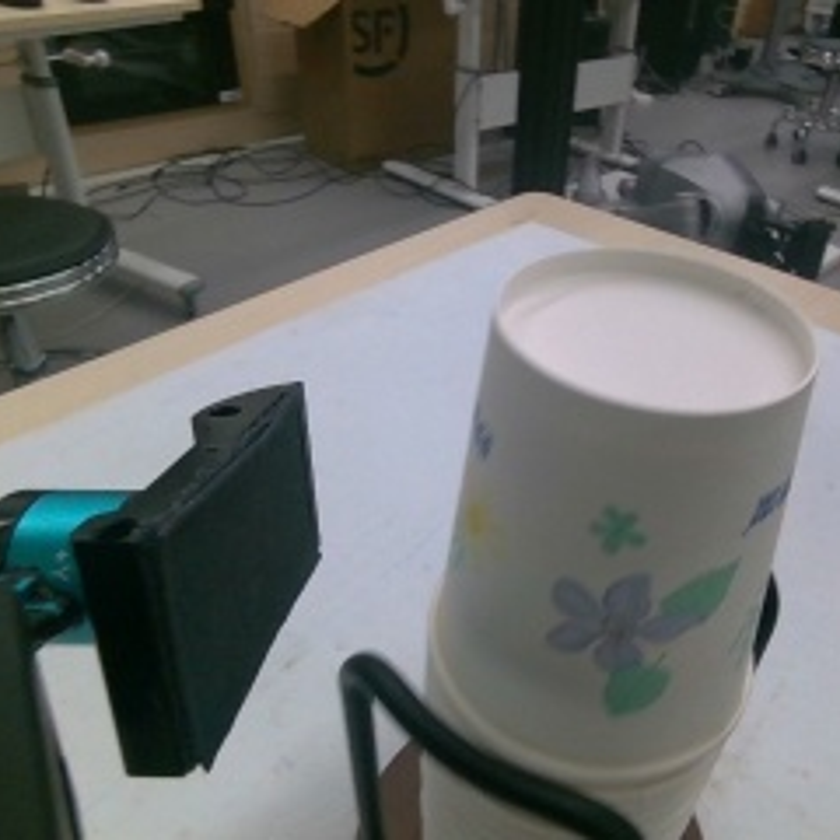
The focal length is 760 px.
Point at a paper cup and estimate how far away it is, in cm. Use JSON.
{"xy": [645, 383], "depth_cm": 11.8}
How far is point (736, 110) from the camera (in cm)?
361.3
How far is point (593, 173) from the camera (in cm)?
239.8
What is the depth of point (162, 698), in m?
0.069
